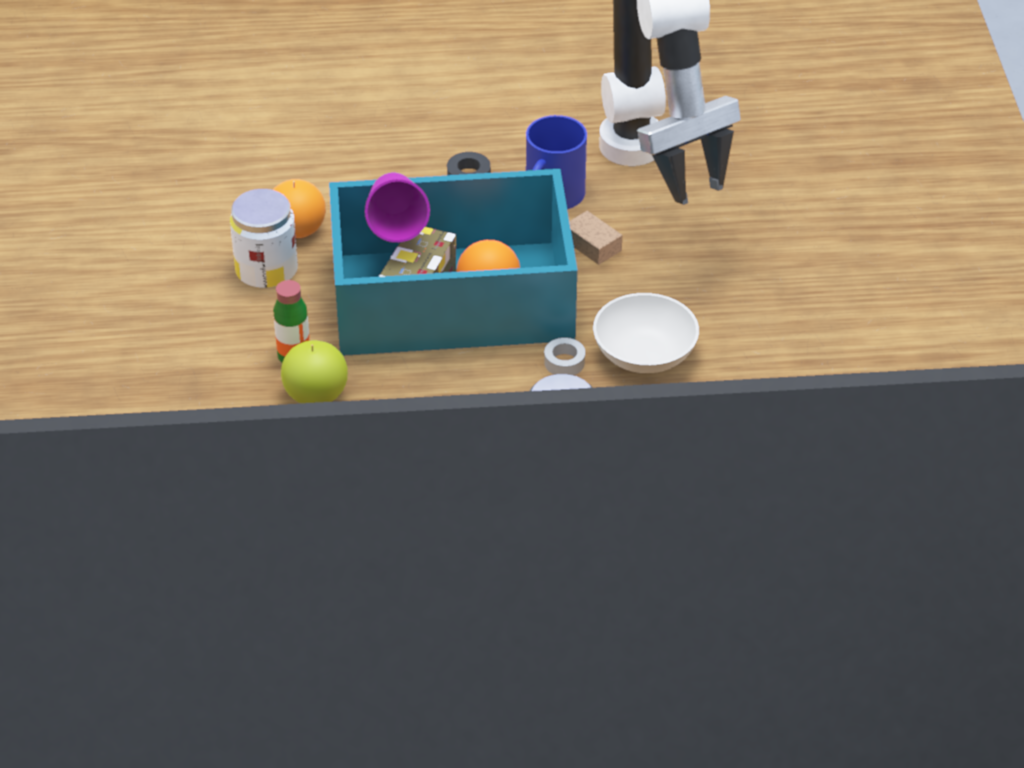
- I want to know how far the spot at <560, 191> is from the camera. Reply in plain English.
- 3.03 metres, roughly.
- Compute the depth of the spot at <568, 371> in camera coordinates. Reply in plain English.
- I'd say 2.95 metres.
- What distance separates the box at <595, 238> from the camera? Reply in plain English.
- Depth: 3.10 metres.
